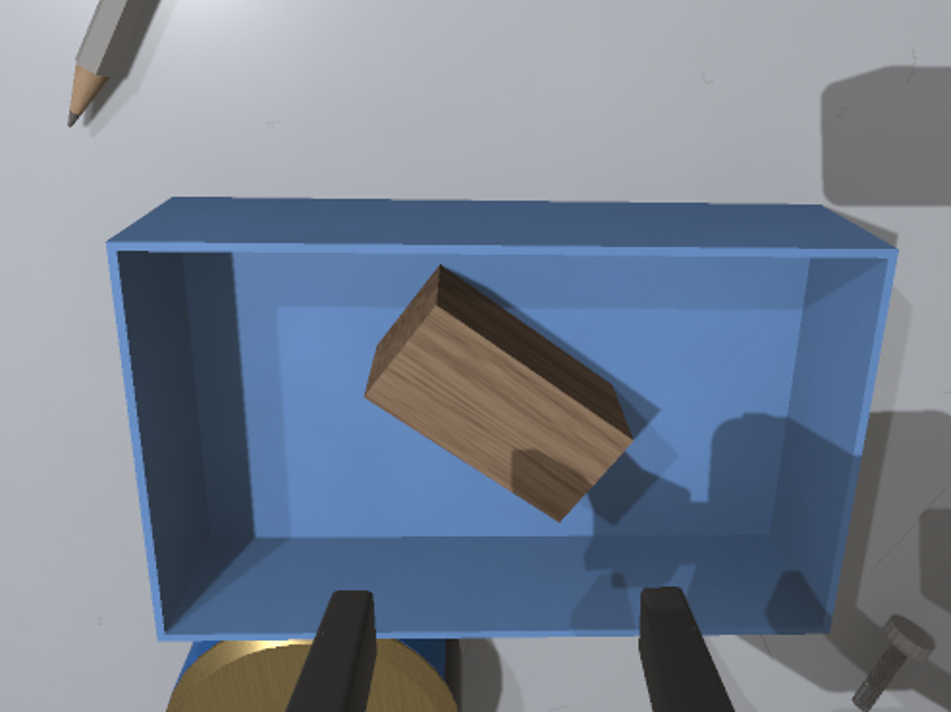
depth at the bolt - 10.1 inches
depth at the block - 7.7 inches
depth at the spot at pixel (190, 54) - 7.9 inches
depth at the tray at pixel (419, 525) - 9.5 inches
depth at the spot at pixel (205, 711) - 8.6 inches
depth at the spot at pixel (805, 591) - 8.7 inches
